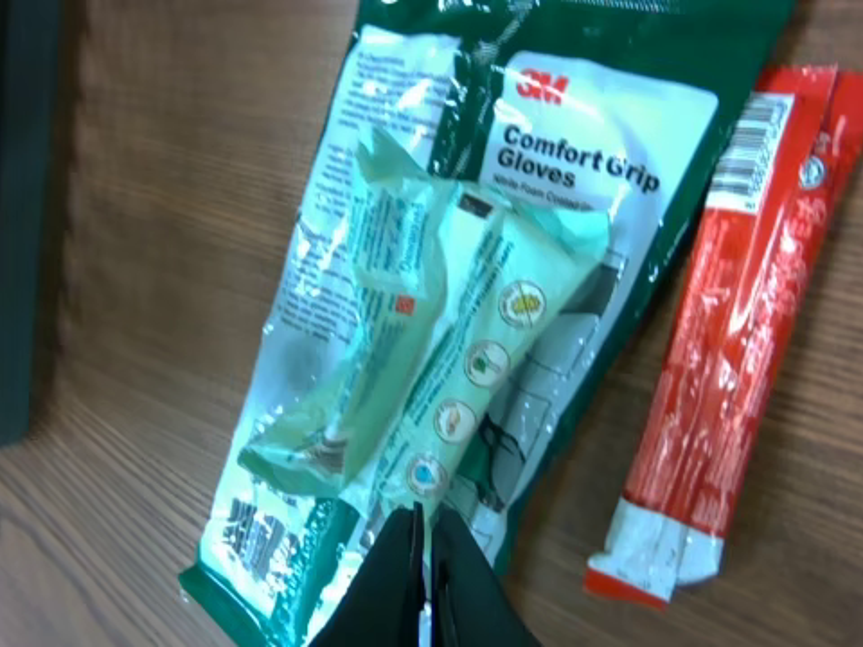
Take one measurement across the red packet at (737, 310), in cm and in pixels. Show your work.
Physical size ≈ 14.9 cm
Endpoints: (638, 602), (820, 67)
Size in the image = √((820 - 638)² + (602 - 67)²) = 565 px
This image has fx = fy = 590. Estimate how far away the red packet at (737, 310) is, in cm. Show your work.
Distance = focal length × physical size / size in the image = 590 × 14.9 / 565 = 15.6 cm
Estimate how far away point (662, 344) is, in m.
0.172
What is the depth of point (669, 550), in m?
0.156
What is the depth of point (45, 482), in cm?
36.6
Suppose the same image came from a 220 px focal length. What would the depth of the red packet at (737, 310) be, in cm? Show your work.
Distance = focal length × physical size / size in the image = 220 × 14.9 / 565 = 5.8 cm
